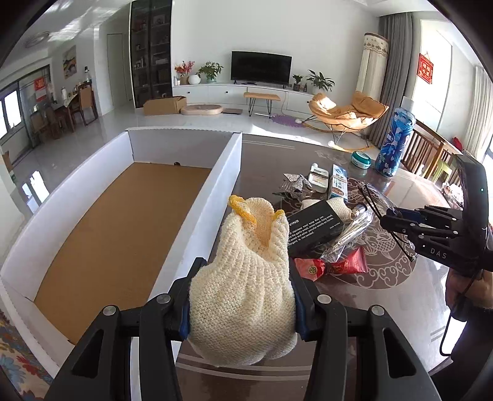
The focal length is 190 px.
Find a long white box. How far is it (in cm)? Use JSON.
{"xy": [197, 212], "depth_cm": 20.6}
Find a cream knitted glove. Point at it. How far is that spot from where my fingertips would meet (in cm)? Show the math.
Where the fingertips would meet: pixel (240, 266), depth ≈ 13.1 cm
Cream knitted glove: pixel (243, 277), depth ≈ 8.6 cm
Ahead = object depth - fingertip depth = 8.6 - 13.1 = -4.5 cm
Right of the fingertips ≈ 0.1 cm
Down from the fingertips ≈ -0.7 cm
Straight-line distance = √(ahead² + right² + down²) = √((-4.5)² + 0.1² + (-0.7)²) = 4.6 cm
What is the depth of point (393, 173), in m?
0.503
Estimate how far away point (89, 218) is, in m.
0.313
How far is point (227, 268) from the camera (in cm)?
8.9
